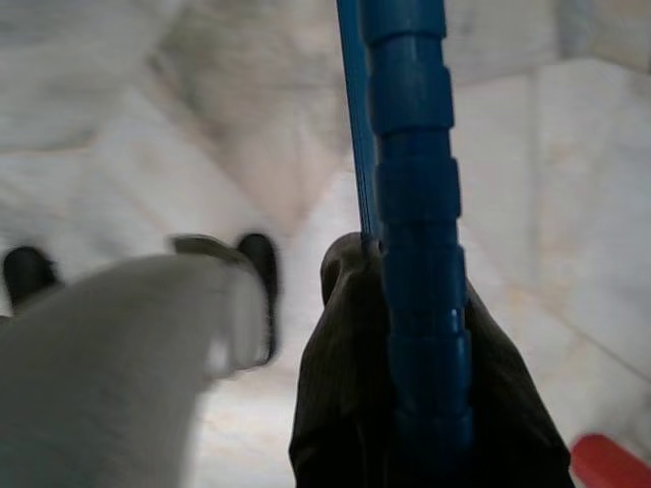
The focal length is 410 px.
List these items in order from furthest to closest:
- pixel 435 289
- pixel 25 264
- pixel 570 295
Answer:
pixel 570 295 → pixel 25 264 → pixel 435 289

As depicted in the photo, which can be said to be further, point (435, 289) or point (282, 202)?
point (282, 202)

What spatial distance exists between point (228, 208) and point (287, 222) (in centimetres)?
8.7

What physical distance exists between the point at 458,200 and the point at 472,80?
64.5 cm

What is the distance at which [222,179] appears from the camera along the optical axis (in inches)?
23.44

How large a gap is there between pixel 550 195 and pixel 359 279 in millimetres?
682

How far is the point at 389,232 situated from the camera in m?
0.061

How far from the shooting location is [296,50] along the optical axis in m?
0.593

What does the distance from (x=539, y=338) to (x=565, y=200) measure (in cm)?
22.6

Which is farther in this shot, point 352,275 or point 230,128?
point 230,128

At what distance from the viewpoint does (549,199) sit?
2.153ft

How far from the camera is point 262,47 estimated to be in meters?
0.588

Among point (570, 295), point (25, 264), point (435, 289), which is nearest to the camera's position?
point (435, 289)

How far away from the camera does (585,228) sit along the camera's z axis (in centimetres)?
66.8

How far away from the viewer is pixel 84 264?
22.99 inches

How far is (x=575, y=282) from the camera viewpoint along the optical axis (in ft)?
2.209

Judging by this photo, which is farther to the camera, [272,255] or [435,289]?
[272,255]

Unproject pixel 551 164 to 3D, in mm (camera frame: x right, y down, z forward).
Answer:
(355, -118, 653)

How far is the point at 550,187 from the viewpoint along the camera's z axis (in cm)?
65.5

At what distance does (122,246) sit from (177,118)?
19.9 cm

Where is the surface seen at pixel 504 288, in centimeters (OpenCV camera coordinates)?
(28.2, 7.9, 65.8)

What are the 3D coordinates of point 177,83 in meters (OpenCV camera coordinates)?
(-0.212, -0.218, 0.582)

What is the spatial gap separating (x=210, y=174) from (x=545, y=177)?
1.698 ft
